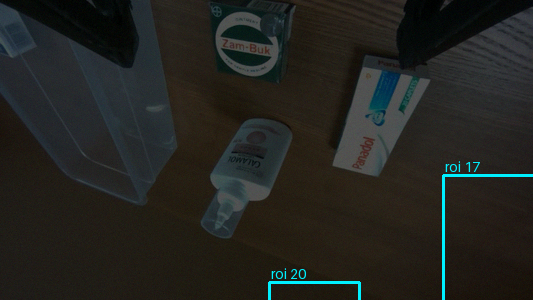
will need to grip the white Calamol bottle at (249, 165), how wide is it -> Roughly 61 mm
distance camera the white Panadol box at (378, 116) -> Roughly 234 mm
